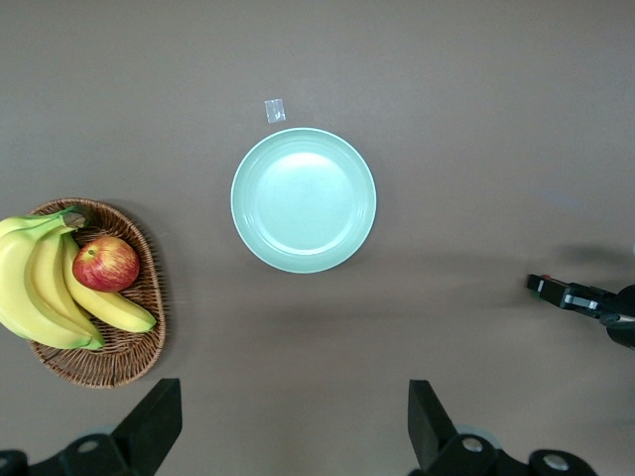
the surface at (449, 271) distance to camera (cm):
56.2
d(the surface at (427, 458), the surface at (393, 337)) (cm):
47.2
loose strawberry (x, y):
no loose strawberry in view
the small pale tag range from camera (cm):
52.6
